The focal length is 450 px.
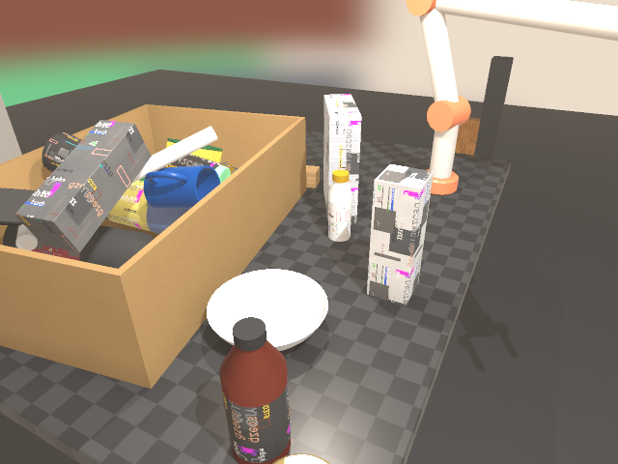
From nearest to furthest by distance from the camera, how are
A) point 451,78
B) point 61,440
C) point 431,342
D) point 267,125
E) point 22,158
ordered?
1. point 61,440
2. point 431,342
3. point 22,158
4. point 451,78
5. point 267,125

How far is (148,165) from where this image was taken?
0.72m

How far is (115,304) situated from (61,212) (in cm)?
16.7

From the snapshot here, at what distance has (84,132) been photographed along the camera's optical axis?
88.8cm

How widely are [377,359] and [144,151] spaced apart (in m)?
0.47

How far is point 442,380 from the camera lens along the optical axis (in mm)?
1502

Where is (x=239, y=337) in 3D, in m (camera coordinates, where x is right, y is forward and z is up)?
(-0.060, 0.391, -0.092)

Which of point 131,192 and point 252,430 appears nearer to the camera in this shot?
point 252,430

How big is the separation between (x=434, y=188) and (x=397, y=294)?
40.4 centimetres

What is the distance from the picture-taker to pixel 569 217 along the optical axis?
2.47 meters

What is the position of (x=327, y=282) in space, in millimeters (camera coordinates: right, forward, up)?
(31, 731, -83)

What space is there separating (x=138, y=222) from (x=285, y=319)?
0.35 meters

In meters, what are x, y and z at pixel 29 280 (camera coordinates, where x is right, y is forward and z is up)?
(-0.324, 0.519, -0.057)

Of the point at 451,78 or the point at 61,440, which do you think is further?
the point at 451,78

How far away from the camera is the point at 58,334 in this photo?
55.6 cm

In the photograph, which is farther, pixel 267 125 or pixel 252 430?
pixel 267 125

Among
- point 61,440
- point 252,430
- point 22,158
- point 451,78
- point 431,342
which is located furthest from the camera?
point 451,78

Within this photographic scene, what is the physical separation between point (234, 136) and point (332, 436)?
71.7 cm

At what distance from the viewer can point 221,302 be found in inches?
25.35

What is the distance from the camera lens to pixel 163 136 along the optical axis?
1082 millimetres

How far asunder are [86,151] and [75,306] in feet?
0.80

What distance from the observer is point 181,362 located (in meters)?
0.58

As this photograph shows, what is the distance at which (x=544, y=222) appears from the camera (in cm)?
241.6
